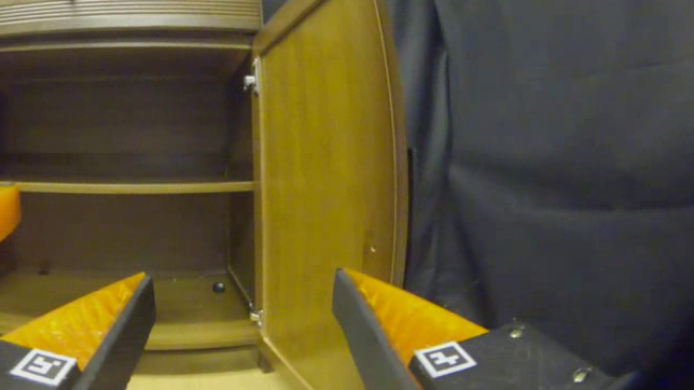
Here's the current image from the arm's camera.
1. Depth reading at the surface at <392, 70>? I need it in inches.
~8.6 inches
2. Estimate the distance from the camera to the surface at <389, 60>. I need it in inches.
~8.6 inches
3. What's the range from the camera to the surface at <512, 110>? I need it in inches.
~38.1 inches
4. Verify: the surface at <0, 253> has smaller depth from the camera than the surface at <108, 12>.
no
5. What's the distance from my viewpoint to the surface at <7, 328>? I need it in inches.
~13.1 inches
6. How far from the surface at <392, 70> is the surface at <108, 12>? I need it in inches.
~15.8 inches
